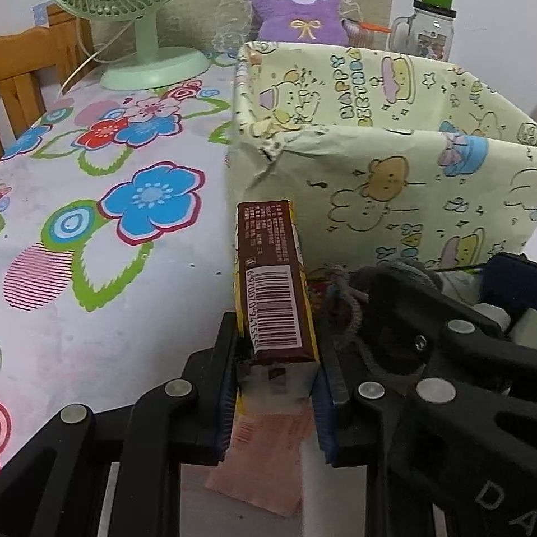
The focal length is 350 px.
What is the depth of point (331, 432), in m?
0.064
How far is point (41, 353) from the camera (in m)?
0.153
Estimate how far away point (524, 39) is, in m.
0.527
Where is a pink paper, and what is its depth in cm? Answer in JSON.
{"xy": [262, 465], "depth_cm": 11.9}
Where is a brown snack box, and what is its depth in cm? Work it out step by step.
Position in the image: (273, 286)
Edge pixels: (236, 289), (304, 277)
Span in pixels = √((304 − 236)² + (289 − 277)²) = 69 px
Actual span ≈ 2.1 cm
Distance from the camera = focal length × actual span / span in pixels = 350 × 2.1 / 69 = 10.7 cm
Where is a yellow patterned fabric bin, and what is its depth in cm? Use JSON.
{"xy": [379, 179], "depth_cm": 14.1}
